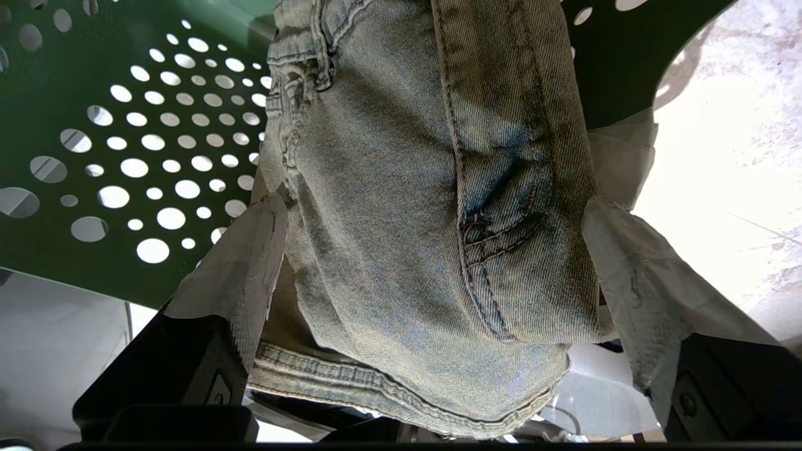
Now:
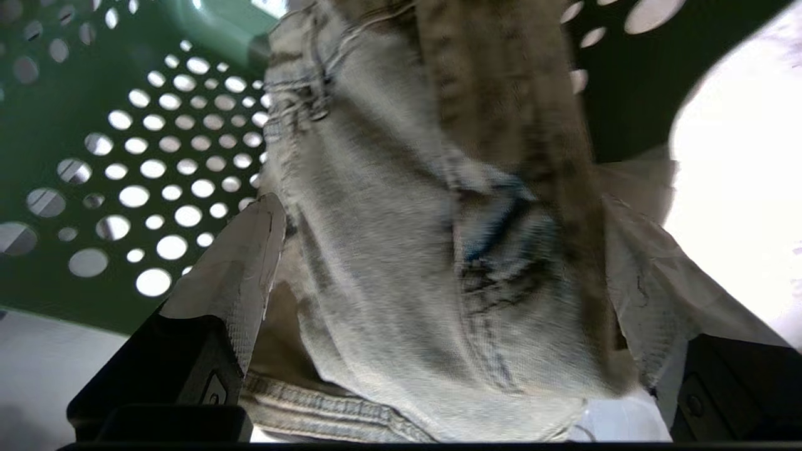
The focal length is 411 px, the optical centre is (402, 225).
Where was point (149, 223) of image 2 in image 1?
[149, 194]
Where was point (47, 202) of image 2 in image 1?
[51, 169]
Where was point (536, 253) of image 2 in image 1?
[532, 207]
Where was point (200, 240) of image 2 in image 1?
[200, 212]
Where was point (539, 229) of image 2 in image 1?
[535, 185]
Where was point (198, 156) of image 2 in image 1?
[198, 132]
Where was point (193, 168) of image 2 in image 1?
[193, 143]
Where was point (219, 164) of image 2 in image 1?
[219, 140]
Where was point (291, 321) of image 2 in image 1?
[289, 289]
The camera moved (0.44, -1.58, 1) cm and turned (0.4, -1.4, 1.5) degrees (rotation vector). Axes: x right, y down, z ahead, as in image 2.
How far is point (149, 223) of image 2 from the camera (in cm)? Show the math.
Same point in image 1: (149, 194)
Lens distortion: small
With the camera's turn undone = (149, 194) rotated by (-0.4, 1.4, -1.5) degrees = (162, 204)
Disparity in y = 204 - 223 = -19 px
Pixels from centre = 204 - 225 = -21 px
Depth = (focal length · move down - pixels from centre · move ahead) / disparity = (411 · (-1.58) - (-21) · 1) / (-19) = (-649.38 - (-21)) / (-19) = -628.38 / (-19) = 33.1 cm
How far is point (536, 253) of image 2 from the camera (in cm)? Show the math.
Same point in image 1: (532, 207)
Lens distortion: small
With the camera's turn undone = (532, 207) rotated by (-0.4, 1.4, -1.5) degrees = (543, 206)
Disparity in y = 206 - 253 = -47 px
Pixels from centre = 206 - 225 = -19 px
Depth = (focal length · move down - pixels from centre · move ahead) / disparity = (411 · (-1.58) - (-19) · 1) / (-47) = (-649.38 - (-19)) / (-47) = -630.38 / (-47) = 13.4 cm
